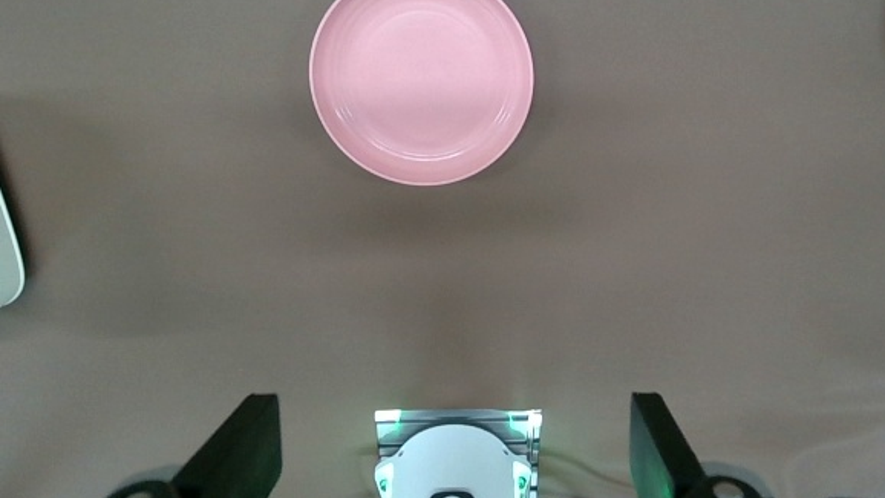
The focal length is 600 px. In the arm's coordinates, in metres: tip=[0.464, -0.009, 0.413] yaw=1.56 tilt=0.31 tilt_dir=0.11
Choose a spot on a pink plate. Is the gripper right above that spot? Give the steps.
Pink plate: at (420, 58)
Spot straight below the gripper: (464, 73)
Gap right in the picture ≈ -0.040 m
Gap up in the picture ≈ 0.015 m
Picture right, in the arm's axes = (cos(yaw), sin(yaw)) = (cos(1.56), sin(1.56)) = (0.011, 1.000)
Picture up, in the arm's axes = (-sin(yaw), cos(yaw)) = (-1.000, 0.011)
Move = gap right × picture right + gap up × picture up = -0.040 × (0.011, 1.000) + 0.015 × (-1.000, 0.011) = (-0.015, -0.040) m
New position = tip + move = (0.464, -0.009) + (-0.015, -0.040) = (0.449, -0.049) m
Distance to move = √((-0.015)² + (-0.040)²) = 0.043 m
Lined up (within 0.02 m)? 0.043 ≥ 0.02, so no
